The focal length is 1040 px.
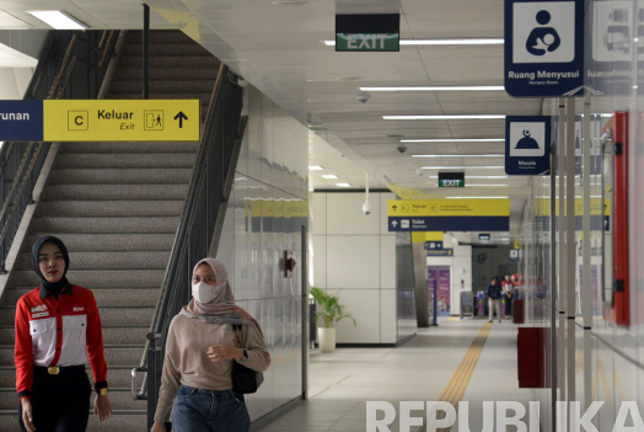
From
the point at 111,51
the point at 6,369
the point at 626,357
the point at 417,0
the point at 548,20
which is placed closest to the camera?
the point at 626,357

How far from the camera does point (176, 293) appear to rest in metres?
9.64

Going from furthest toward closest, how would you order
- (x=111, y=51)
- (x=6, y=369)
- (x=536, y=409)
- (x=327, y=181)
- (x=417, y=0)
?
(x=327, y=181)
(x=111, y=51)
(x=536, y=409)
(x=6, y=369)
(x=417, y=0)

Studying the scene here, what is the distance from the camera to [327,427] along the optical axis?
11900 millimetres

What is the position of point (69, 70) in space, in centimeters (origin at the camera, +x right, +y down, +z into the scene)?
(-312, -179, 1286)

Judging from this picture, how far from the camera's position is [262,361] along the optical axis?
5483mm

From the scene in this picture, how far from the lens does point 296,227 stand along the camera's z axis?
15267 mm

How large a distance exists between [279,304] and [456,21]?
671cm

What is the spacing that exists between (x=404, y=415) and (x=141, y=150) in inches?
184

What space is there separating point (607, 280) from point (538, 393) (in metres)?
7.74

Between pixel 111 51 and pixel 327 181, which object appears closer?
pixel 111 51

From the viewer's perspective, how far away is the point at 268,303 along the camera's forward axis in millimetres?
13063

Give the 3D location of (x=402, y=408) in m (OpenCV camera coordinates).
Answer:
(1.08, 2.57, 13.92)

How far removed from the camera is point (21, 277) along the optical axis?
10655 mm

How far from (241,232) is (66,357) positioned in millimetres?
6255

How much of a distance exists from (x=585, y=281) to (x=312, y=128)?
32.5 feet

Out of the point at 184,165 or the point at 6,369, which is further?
the point at 184,165

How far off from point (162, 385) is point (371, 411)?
26.7ft

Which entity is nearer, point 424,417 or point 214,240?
point 214,240

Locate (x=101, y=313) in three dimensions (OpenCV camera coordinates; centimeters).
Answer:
(-221, 97, 1037)

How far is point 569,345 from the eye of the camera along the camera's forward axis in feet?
18.0

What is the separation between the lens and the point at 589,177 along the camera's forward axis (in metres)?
4.17

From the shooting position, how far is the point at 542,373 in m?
8.16
